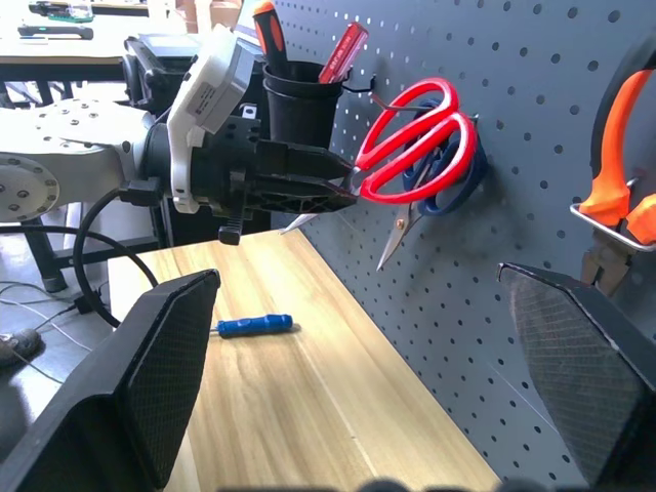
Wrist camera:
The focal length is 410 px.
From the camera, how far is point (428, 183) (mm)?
Roughly 277 mm from the viewpoint.
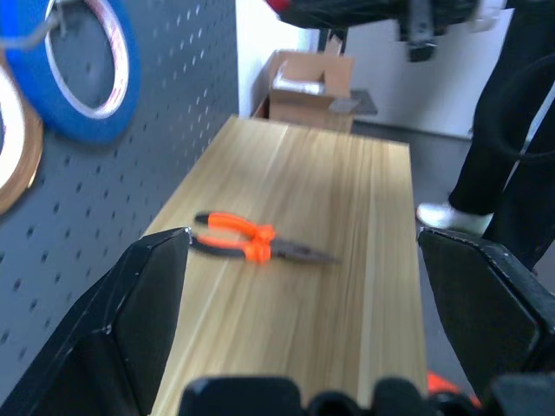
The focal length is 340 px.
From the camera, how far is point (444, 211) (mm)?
Roughly 1307 mm from the viewpoint.
